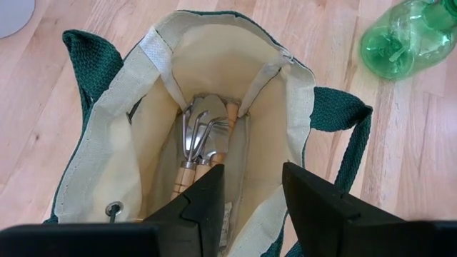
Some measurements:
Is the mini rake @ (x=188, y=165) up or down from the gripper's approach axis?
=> down
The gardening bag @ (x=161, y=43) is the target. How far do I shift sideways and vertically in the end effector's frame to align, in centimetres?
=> 5.1 to the left / 5.8 up
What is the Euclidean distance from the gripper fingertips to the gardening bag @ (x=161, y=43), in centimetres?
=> 9.1
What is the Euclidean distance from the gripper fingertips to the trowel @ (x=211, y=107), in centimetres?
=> 14.8
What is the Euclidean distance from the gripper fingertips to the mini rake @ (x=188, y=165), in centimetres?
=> 12.6
